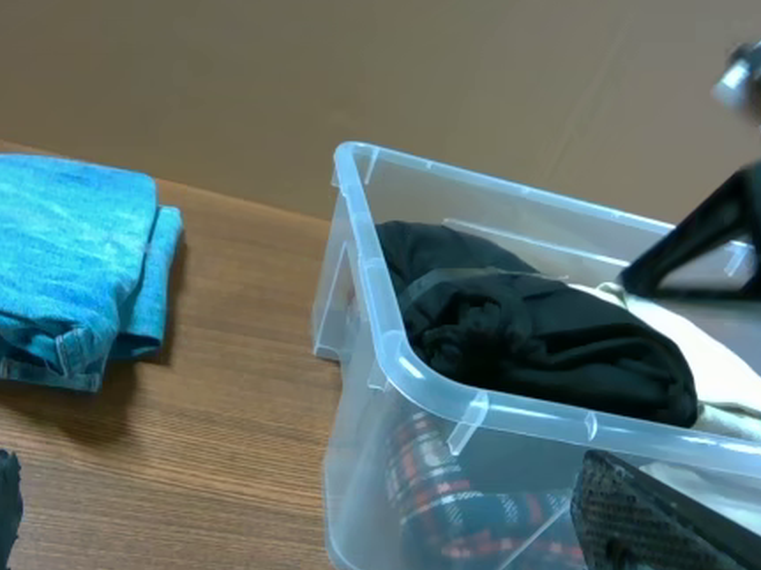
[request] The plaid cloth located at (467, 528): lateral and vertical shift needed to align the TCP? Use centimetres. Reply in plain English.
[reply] 7.1 centimetres right and 13.2 centimetres down, then it's aligned.
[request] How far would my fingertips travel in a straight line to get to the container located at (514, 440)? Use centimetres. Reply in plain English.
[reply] Estimated at 14.2 centimetres.
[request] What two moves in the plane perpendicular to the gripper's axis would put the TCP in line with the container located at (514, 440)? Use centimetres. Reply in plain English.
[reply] The sideways and vertical offset from the gripper's axis to the container located at (514, 440) is 7.9 centimetres right and 7.4 centimetres down.
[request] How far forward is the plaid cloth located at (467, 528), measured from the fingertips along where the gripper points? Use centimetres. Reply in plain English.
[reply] It's 10.1 centimetres.
